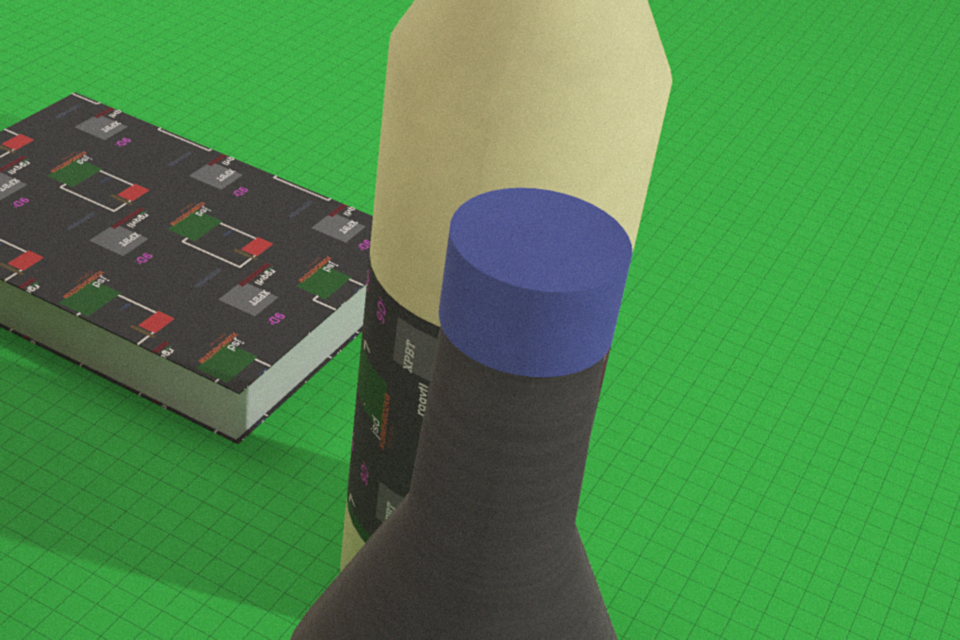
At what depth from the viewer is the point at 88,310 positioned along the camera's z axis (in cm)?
62.9

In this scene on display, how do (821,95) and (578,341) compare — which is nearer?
(578,341)

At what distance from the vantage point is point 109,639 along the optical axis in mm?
523

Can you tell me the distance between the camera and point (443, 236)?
0.43m

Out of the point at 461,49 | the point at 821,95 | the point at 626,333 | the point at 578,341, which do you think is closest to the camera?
the point at 578,341

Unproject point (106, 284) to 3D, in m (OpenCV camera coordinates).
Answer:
(-0.172, -0.016, 0.646)

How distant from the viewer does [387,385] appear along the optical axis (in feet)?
1.56

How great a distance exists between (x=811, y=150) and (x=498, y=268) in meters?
0.72

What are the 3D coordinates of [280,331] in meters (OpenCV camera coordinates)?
(-0.090, 0.005, 0.634)

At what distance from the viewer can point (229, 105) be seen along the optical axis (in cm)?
85.1

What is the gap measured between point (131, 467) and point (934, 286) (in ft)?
1.49

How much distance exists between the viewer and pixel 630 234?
1.462 feet

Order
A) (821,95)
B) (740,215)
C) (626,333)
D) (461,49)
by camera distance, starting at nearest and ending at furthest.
(461,49) < (626,333) < (740,215) < (821,95)

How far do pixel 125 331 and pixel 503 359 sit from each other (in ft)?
1.40

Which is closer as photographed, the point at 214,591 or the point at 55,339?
the point at 214,591

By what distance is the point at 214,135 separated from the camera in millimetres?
821

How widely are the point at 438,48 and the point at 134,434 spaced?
0.28 meters

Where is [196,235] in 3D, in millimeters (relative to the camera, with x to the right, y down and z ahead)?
(-139, -41, 686)

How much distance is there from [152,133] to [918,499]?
436 millimetres

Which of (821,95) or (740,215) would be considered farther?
(821,95)

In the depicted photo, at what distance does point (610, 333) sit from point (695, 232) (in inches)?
22.98

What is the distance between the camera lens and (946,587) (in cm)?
60.0

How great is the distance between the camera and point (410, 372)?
1.517ft
